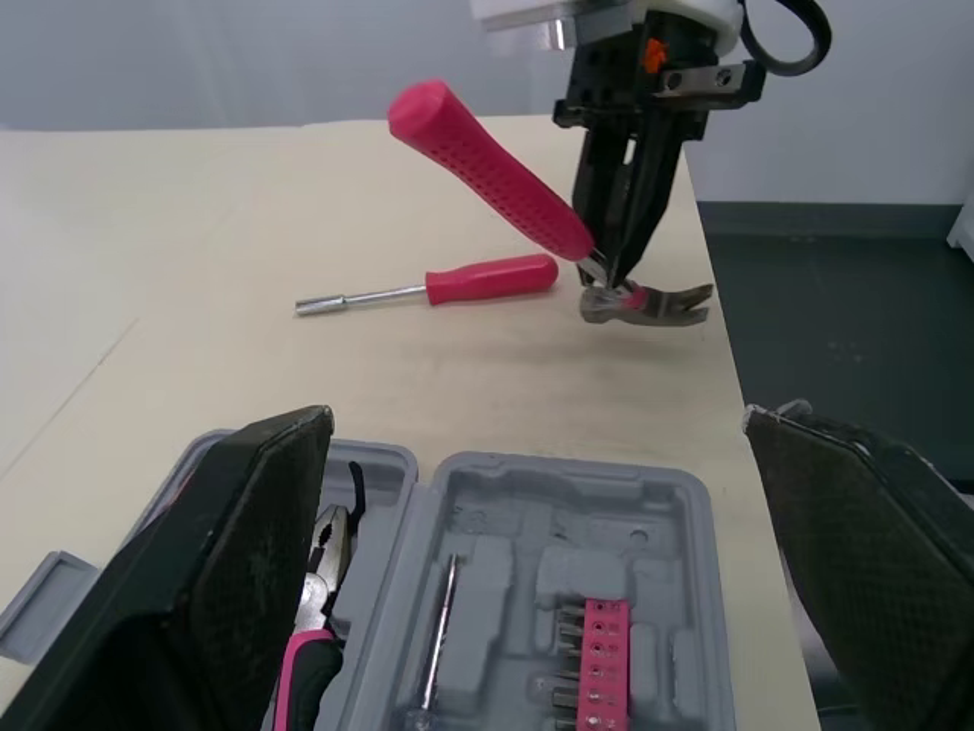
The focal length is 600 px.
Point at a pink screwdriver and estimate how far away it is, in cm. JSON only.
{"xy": [522, 274], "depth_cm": 37.6}
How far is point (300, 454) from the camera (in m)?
0.084
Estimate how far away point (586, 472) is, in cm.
26.2
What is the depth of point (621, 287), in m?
0.281
